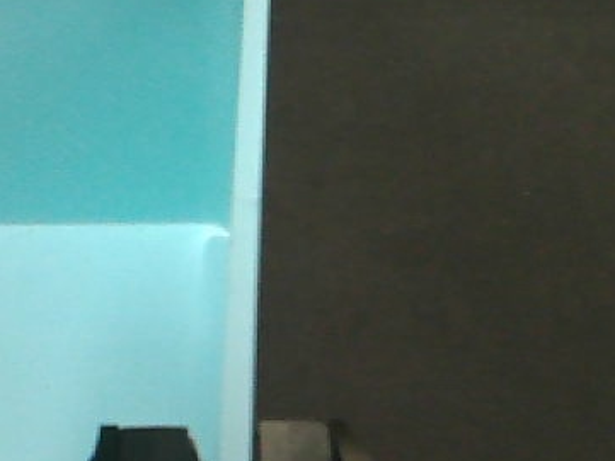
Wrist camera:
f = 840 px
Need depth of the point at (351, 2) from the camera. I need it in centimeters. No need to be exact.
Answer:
It's 84 centimeters away.
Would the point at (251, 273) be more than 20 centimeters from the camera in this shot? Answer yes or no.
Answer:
no
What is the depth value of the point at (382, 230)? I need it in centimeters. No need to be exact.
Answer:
Depth: 64 centimeters.
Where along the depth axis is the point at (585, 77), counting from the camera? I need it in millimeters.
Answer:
Around 780 millimeters.
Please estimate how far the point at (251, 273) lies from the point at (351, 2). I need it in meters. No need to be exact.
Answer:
Somewhere around 0.75 meters.
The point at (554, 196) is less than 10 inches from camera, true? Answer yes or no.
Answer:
no
